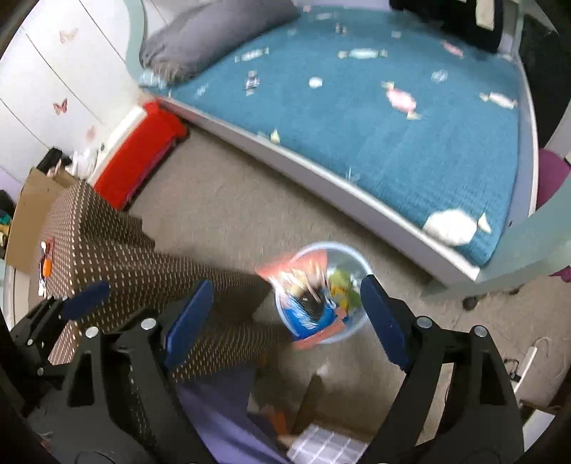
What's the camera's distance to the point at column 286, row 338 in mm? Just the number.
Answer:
690
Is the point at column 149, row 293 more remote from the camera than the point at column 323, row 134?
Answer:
No
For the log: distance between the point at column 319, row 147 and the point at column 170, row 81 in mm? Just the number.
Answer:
890
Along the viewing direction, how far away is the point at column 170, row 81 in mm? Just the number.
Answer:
805
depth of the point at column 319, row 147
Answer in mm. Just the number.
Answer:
455
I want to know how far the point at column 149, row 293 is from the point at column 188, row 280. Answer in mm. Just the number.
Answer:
98
